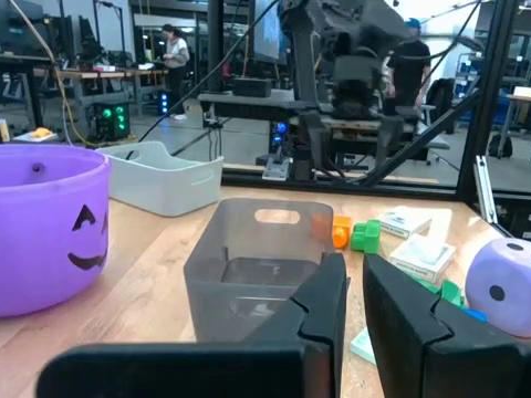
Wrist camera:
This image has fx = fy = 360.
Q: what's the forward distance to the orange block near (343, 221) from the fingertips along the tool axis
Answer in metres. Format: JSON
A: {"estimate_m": 0.388}
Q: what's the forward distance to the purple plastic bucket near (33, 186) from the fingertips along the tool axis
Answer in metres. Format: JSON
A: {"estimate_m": 0.177}
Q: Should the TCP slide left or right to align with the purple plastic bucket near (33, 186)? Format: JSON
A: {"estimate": "left"}
